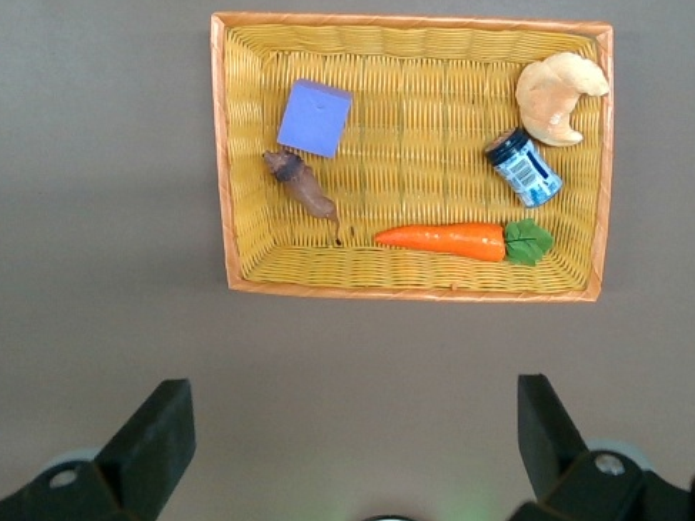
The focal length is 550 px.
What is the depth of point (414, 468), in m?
0.677
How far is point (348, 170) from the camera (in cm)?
61.3
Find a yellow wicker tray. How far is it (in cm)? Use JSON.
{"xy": [430, 80], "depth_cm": 59.7}
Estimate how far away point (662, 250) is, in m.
0.629
